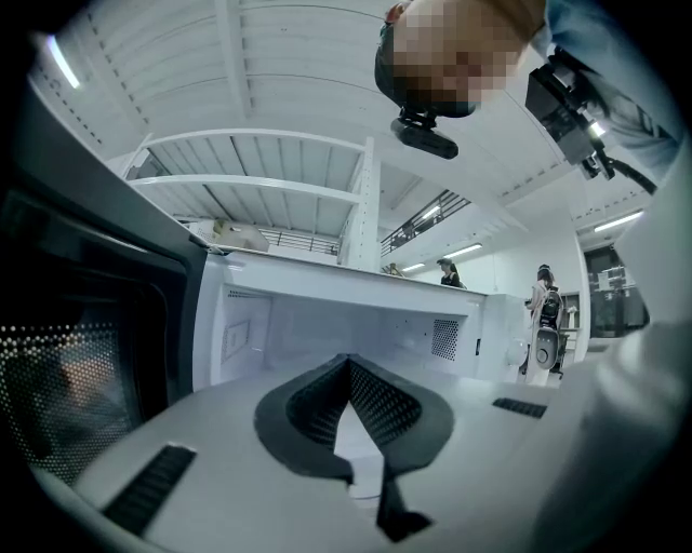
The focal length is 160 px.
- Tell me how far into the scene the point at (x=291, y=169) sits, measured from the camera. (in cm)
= 111.2
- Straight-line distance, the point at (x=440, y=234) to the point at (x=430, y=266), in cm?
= 148.5
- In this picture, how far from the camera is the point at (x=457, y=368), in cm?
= 17.8
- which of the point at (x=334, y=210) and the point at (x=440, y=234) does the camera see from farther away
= point at (x=440, y=234)
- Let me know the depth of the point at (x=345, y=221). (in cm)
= 107.9
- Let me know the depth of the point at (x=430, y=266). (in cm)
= 496.6
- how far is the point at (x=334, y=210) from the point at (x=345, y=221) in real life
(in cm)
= 14.8
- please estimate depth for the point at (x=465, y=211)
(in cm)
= 268.3
